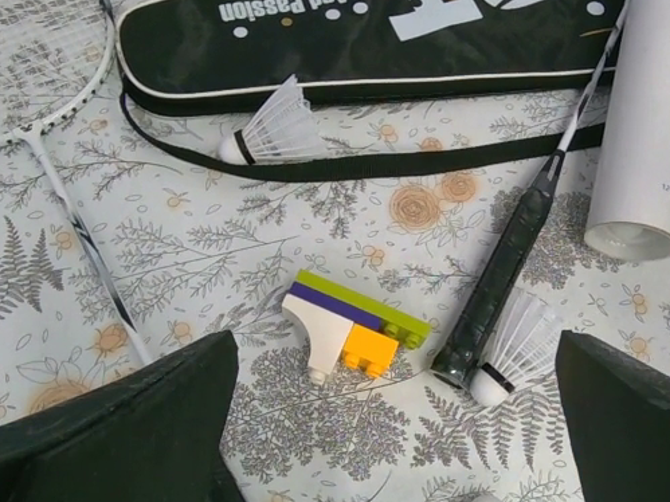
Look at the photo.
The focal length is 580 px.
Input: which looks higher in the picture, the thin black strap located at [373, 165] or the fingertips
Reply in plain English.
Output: In the picture, the thin black strap located at [373, 165] appears higher than the fingertips.
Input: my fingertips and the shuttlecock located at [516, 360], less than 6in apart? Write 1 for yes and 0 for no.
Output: 0
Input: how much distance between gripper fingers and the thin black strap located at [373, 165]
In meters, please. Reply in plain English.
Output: From the end effector fingertips to the thin black strap located at [373, 165] it is 0.316m.
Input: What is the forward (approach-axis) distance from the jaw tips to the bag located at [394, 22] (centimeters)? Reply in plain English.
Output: Moving straight along its axis, the tool tip reaches the level of the bag located at [394, 22] after 39.5cm.
